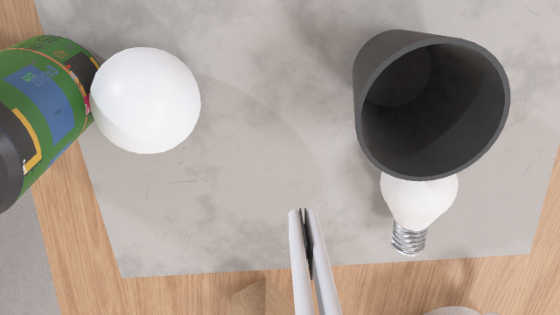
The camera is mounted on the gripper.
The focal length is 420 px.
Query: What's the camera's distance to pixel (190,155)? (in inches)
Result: 12.8
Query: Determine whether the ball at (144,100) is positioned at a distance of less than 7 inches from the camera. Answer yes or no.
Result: No.
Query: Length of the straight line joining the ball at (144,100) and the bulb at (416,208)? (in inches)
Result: 7.4
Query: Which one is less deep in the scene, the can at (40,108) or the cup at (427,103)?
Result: can
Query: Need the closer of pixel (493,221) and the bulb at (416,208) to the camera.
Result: bulb at (416,208)
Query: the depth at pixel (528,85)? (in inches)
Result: 11.9
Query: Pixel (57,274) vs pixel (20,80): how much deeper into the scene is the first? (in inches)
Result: 6.5
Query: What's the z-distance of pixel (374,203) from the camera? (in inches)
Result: 13.7
